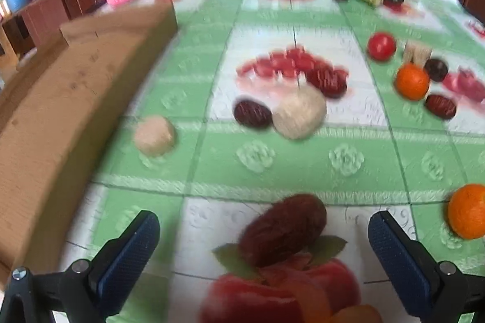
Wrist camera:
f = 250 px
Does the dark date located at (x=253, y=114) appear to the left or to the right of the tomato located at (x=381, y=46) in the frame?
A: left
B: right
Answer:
A: left
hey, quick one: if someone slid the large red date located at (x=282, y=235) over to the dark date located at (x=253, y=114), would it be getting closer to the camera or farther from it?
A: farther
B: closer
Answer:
A: farther
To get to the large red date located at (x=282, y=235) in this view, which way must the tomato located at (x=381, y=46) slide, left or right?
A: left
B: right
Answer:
A: left
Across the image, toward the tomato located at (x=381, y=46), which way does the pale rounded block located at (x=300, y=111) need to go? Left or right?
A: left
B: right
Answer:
B: right
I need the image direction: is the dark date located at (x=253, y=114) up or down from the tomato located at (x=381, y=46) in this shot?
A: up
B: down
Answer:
B: down
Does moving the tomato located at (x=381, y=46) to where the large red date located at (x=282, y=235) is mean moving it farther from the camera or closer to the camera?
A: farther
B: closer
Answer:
B: closer
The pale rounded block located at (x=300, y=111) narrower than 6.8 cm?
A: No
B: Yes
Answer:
B: Yes
